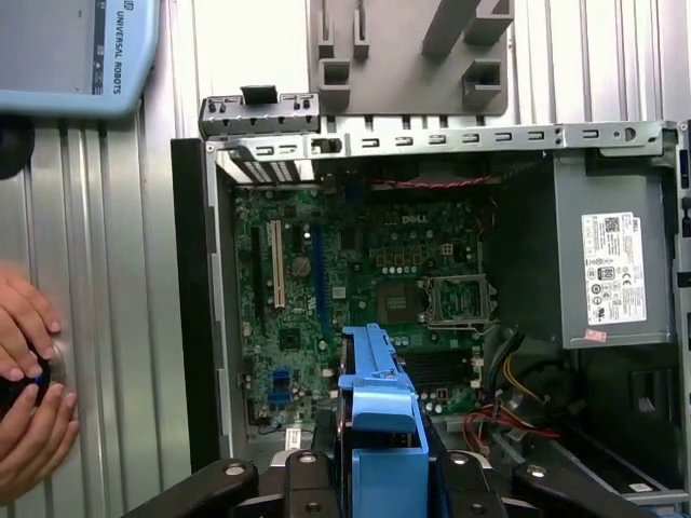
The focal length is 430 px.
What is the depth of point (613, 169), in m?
0.294
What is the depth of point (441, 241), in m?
0.434
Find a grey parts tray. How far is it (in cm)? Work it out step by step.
Location: (384, 56)
Edges: (309, 57), (506, 57)
Size in the image = 506 - 309 = 197 px
Actual size ≈ 21.0 cm
Distance from the camera = focal length × actual size / size in the image = 430 × 21.0 / 197 = 45.8 cm
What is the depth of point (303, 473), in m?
0.101
